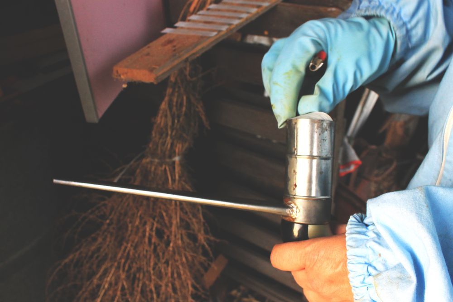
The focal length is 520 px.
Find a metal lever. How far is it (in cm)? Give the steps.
Position in the image: (187, 197)
Edges: (53, 181), (298, 212)
Apparent size = sqrt((298 - 53)**2 + (212 - 181)**2) = 247 px
True size ~ 26.1 cm
Depth = focal length * true size / apparent size = 520 * 26.1 / 247 = 54.9 cm
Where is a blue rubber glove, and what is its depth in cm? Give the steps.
Position in the image: (342, 70)
Edges: (267, 91), (392, 30)
Apparent size = sqrt((392 - 267)**2 + (91 - 30)**2) = 139 px
True size ~ 15.7 cm
Depth = focal length * true size / apparent size = 520 * 15.7 / 139 = 58.7 cm
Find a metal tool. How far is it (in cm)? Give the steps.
Position in the image: (298, 180)
Edges: (55, 182), (330, 173)
Apparent size = sqrt((330 - 55)**2 + (182 - 173)**2) = 275 px
True size ~ 28.2 cm
Depth = focal length * true size / apparent size = 520 * 28.2 / 275 = 53.3 cm
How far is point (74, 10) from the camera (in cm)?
58.7
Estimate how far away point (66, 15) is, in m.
0.59
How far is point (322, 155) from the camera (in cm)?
52.5
